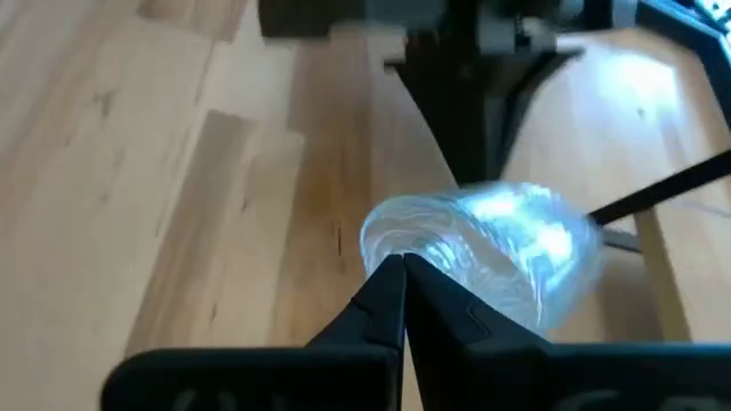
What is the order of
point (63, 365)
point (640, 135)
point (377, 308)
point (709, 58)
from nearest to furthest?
point (377, 308) < point (63, 365) < point (640, 135) < point (709, 58)

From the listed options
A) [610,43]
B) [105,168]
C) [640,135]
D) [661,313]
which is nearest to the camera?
[105,168]

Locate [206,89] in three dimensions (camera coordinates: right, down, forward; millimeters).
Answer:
(-75, -52, 167)

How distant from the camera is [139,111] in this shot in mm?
152

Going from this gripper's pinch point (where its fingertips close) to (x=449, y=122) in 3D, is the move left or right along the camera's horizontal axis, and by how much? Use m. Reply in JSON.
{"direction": "right", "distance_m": 0.023}

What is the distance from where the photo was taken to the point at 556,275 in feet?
0.426

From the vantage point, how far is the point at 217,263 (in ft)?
0.460

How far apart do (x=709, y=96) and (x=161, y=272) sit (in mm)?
458

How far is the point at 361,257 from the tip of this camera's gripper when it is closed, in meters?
0.054

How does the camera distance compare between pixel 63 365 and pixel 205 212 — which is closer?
pixel 63 365

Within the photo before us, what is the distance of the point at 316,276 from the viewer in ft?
0.497

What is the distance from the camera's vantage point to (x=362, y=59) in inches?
8.16

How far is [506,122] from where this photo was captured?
16.1 centimetres

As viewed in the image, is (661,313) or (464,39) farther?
(661,313)

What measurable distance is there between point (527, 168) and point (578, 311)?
0.083 metres

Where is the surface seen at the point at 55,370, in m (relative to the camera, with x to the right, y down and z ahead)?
(-0.097, 0.050, 0.112)

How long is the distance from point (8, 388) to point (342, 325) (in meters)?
0.114

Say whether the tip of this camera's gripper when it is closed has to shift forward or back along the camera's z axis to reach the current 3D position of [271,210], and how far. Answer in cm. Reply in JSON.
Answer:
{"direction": "forward", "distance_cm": 4.6}

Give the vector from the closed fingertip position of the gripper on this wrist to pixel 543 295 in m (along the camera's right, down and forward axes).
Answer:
(0.048, 0.013, 0.019)

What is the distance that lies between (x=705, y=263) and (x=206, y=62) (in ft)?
0.816

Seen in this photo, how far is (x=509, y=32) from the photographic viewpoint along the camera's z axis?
13.3 centimetres

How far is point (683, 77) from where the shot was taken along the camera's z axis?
339 millimetres

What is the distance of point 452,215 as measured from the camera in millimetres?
128

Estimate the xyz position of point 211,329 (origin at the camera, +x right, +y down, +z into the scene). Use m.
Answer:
(-0.057, 0.044, 0.131)

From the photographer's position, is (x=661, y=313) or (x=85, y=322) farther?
(x=661, y=313)

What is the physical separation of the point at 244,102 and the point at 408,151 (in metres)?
0.083

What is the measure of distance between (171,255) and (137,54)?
9.4 cm
